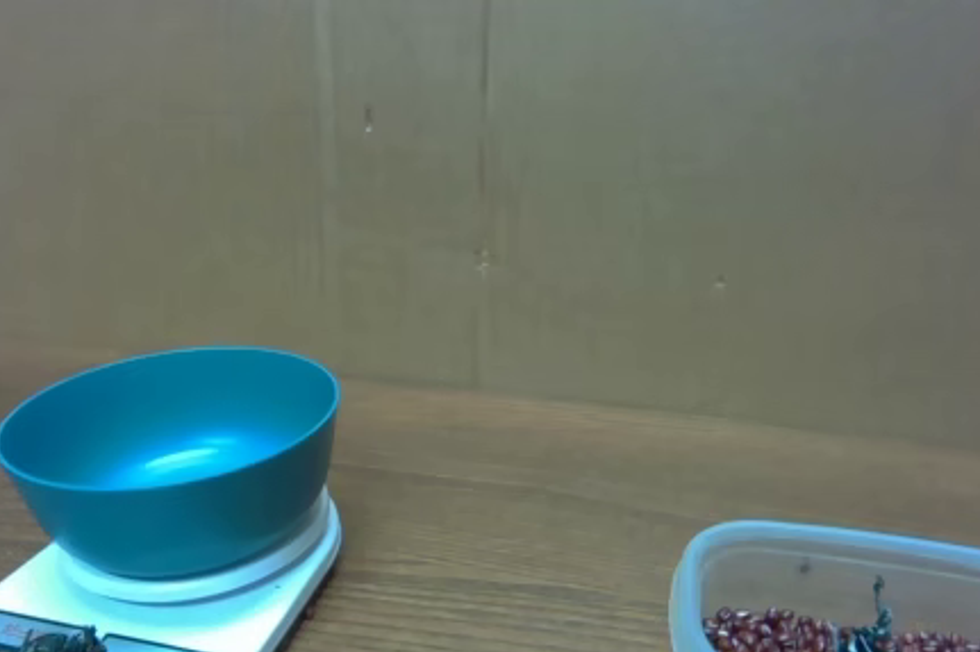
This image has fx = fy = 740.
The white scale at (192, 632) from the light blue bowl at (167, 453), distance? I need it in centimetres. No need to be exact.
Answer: approximately 14 centimetres
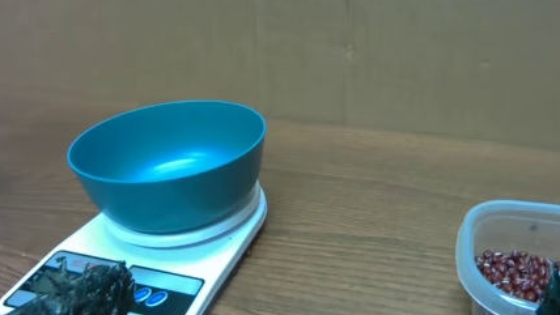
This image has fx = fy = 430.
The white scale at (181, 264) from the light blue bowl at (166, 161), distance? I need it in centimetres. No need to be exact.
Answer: approximately 14 centimetres
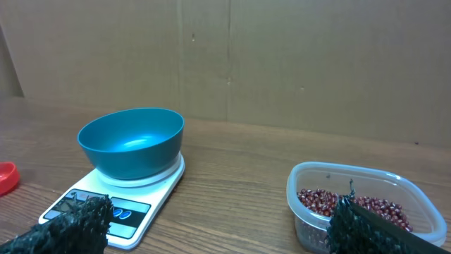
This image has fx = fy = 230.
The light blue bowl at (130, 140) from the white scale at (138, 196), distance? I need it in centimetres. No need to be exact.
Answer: approximately 14 centimetres
